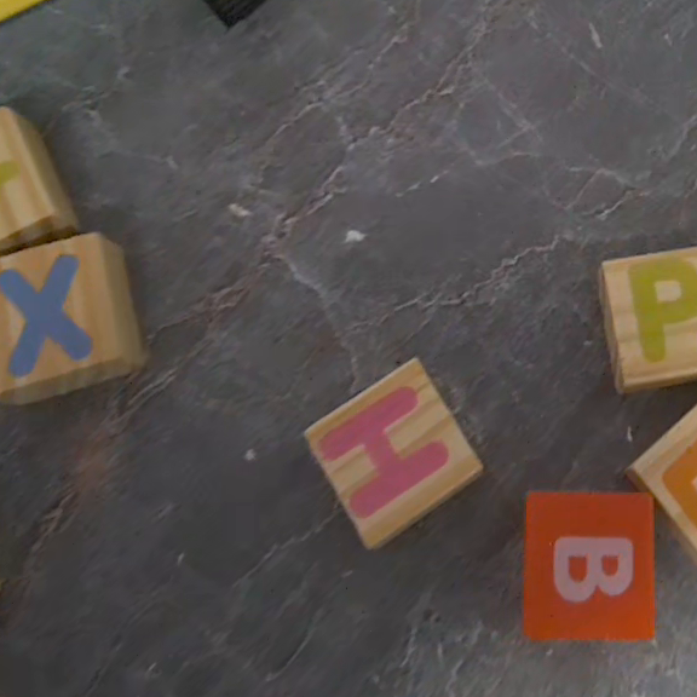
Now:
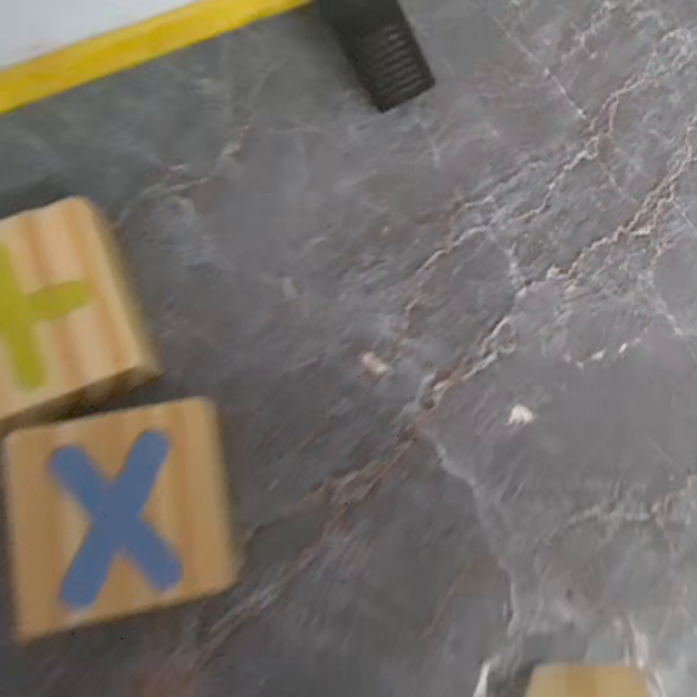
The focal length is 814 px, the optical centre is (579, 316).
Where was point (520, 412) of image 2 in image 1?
[353, 234]
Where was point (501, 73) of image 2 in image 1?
out of view
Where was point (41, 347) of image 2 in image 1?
out of view
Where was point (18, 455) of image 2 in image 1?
out of view
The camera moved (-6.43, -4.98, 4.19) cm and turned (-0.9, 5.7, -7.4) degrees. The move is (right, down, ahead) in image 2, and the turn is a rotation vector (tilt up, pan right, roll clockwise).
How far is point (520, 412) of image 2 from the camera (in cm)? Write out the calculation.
In image 1: (353, 234)
Lens distortion: small
With the camera's turn undone = (353, 234) rotated by (0.9, -5.7, 7.4) degrees = (277, 183)
Parallax in x = 277 - 520 = -243 px
Pixels from centre = 277 - 579 = -302 px
Depth = (focal length · move right - pixels from centre · move ahead) / parallax = (814 · (-6.43) - (-302) · 4.19) / (-243) = (-5234.02 - (-1265.38)) / (-243) = -3968.64 / (-243) = 16.3 cm
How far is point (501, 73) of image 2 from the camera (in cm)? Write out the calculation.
In image 1: out of view, so can't triangulate
Depth by eye ≈ 17.6 cm
